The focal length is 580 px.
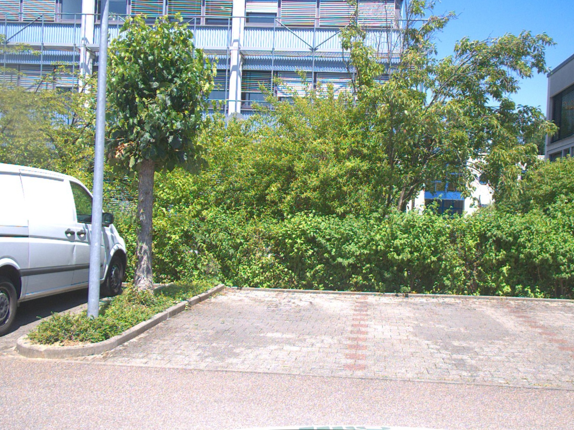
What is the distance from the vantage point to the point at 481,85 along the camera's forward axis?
47.3 ft

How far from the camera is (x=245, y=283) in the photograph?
10.6 metres

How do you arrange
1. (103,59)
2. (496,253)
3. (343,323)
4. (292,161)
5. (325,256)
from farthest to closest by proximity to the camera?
(292,161) → (325,256) → (496,253) → (343,323) → (103,59)

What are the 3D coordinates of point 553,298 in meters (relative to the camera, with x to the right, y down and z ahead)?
(4.56, 1.37, 9.75)

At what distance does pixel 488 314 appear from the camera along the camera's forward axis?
843cm

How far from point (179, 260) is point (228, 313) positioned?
308 centimetres

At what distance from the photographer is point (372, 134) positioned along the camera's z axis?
479 inches

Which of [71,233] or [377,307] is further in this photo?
[377,307]

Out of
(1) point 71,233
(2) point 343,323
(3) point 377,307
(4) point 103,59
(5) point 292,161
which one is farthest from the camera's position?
(5) point 292,161

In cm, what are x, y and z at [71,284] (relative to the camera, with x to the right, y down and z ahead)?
(-300, 92, 823)

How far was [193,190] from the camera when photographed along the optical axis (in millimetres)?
12200

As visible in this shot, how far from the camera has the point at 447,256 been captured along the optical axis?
33.4ft

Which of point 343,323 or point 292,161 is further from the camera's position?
point 292,161

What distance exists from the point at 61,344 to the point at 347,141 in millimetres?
7128

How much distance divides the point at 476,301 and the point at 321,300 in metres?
2.61

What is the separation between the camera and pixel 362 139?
11425 mm

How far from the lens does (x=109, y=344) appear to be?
5.90m

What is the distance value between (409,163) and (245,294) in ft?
16.6

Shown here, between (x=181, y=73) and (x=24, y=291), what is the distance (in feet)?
10.9

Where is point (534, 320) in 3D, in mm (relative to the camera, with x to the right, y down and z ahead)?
(3483, 1413, 8019)

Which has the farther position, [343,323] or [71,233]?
[71,233]

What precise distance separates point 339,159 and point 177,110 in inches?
173

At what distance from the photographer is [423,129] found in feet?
36.0
